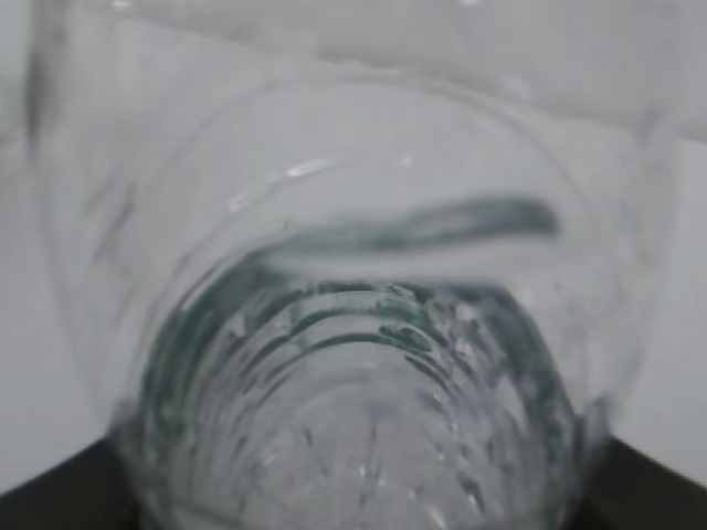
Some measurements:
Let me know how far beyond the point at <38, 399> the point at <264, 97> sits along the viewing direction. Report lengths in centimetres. Around 12.6 centimetres.
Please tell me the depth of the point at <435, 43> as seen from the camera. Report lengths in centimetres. Around 39.5 centimetres.
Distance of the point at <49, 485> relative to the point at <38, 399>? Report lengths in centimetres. Around 17.2 centimetres.
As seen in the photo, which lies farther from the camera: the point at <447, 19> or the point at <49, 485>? The point at <447, 19>.
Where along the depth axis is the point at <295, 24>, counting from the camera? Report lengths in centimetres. Around 40.1 centimetres.
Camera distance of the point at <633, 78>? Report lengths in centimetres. Around 38.0 centimetres.
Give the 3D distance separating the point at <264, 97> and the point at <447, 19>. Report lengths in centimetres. Around 15.1 centimetres.
